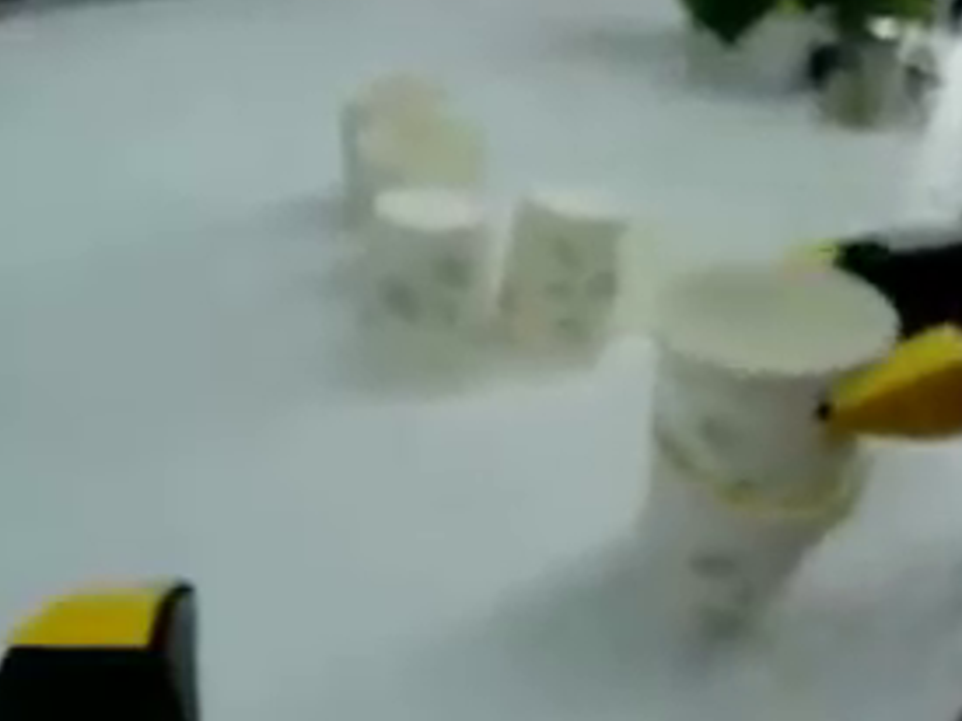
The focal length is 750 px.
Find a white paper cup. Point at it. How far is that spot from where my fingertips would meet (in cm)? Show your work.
Where the fingertips would meet: at (560, 561), depth ~ 12.4 cm
White paper cup: at (561, 260), depth ~ 34.8 cm
Ahead = object depth - fingertip depth = 34.8 - 12.4 = 22.4 cm
Right of the fingertips ~ -0.4 cm
Down from the fingertips ~ -5.6 cm
Total distance = sqrt(ahead**2 + right**2 + down**2) = sqrt(22.4**2 + (-0.4)**2 + (-5.6)**2) = 23.1 cm
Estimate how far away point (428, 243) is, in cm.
31.3
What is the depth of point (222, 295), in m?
0.378
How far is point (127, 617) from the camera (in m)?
0.086
